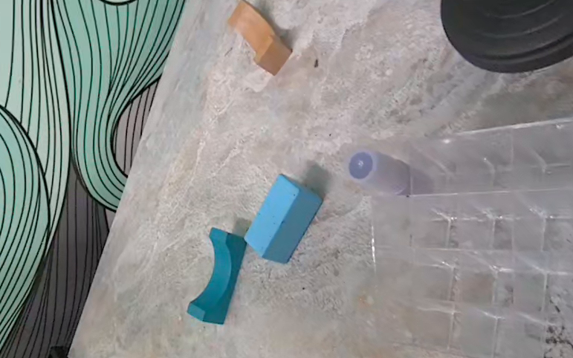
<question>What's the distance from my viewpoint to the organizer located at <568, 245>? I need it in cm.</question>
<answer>26.9 cm</answer>
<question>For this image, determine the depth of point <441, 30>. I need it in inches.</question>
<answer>13.4 in</answer>
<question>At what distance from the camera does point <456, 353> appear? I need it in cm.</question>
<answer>29.1 cm</answer>
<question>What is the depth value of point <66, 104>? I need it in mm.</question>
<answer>552 mm</answer>
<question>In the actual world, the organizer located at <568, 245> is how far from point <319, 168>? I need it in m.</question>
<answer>0.166 m</answer>
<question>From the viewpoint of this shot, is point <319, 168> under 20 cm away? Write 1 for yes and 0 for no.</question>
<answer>0</answer>
